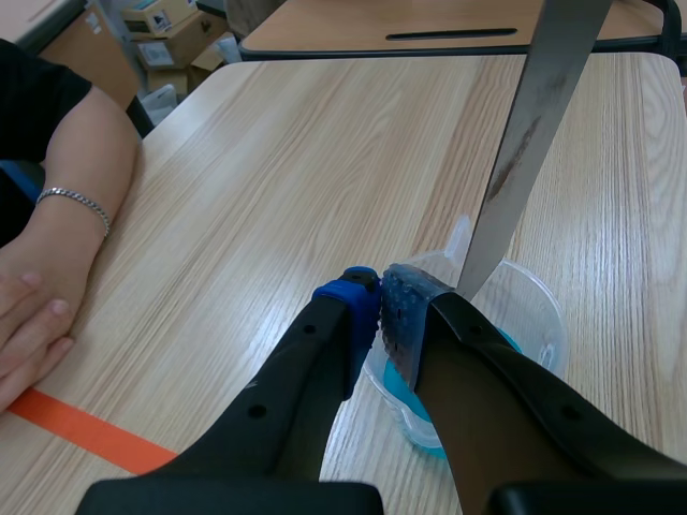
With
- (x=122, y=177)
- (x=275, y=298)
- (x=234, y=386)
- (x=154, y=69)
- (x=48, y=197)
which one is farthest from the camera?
(x=154, y=69)

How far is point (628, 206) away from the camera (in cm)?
32.2

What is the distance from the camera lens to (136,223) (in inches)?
16.89

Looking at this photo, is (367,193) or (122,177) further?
(122,177)

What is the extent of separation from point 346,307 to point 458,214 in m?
0.273

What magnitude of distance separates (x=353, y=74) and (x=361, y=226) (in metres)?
0.276

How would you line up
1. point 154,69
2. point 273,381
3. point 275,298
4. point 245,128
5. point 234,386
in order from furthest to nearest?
point 154,69
point 245,128
point 275,298
point 234,386
point 273,381

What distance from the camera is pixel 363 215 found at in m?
0.373

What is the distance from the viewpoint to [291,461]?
0.218 ft

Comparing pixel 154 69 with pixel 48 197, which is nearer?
pixel 48 197

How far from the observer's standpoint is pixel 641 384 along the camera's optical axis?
239mm

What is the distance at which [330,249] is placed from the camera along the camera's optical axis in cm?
35.5

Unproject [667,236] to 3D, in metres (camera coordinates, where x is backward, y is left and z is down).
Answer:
(-0.299, -0.229, -0.021)

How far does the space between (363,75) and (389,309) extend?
1.587 feet

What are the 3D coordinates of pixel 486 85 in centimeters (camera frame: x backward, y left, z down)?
(-46.6, -15.5, -20.1)

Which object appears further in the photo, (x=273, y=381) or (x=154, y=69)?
(x=154, y=69)

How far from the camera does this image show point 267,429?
0.210ft

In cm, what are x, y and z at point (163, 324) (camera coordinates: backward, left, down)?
(-33.7, 14.7, 4.7)

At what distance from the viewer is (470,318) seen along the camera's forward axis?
94 millimetres

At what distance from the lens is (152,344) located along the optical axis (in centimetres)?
32.6

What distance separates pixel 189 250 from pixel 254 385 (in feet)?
1.120

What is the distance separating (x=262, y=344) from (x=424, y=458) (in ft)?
0.447

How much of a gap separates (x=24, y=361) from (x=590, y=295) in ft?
1.314
